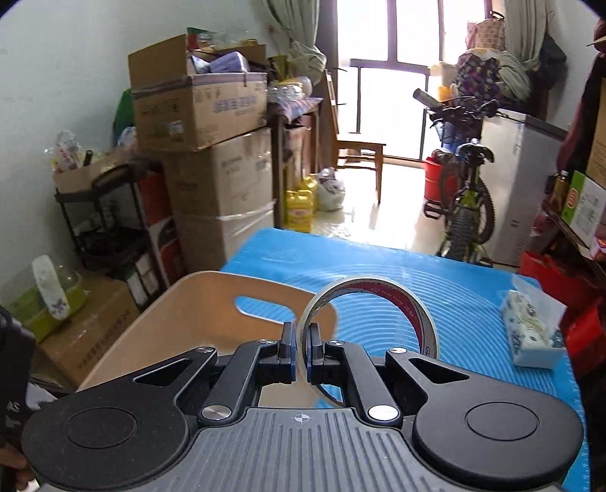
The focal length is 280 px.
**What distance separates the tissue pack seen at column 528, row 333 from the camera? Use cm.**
~31.1 centimeters

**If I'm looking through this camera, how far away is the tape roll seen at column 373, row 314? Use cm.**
~43.7 centimeters

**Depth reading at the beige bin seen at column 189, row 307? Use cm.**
~34.5 centimeters

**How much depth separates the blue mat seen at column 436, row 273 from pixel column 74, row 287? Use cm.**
~17.2 centimeters

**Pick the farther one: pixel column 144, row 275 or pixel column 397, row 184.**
Pixel column 397, row 184

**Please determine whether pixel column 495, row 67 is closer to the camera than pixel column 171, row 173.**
No

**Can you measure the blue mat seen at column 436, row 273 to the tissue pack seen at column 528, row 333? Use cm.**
~23.6 centimeters

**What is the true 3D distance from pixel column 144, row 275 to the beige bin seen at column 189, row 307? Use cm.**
~82.3 centimeters

